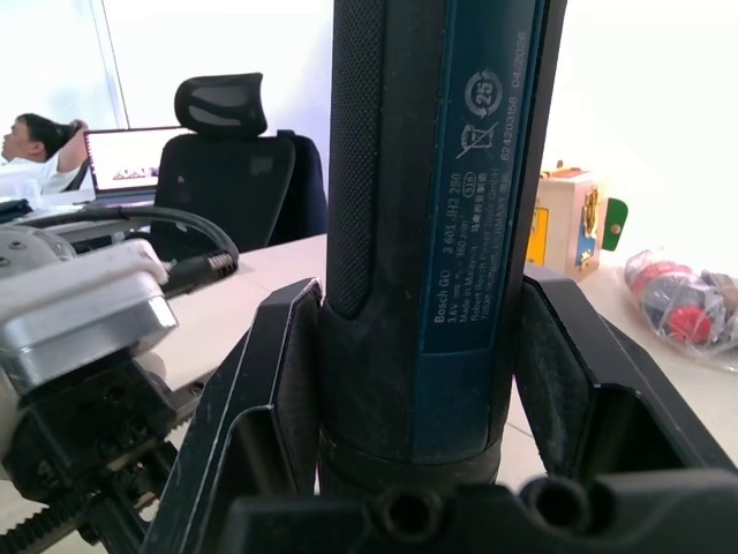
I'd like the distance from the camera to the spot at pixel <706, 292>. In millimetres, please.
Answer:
~416 millimetres
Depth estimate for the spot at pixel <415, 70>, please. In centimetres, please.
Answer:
~6.3 centimetres
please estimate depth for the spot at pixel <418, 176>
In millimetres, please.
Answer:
~67 millimetres
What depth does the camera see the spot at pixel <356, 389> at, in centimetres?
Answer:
~8.0 centimetres
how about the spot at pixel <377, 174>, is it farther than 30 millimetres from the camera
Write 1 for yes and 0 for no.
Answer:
1
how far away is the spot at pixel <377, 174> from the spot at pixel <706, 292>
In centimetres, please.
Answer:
~46.9 centimetres
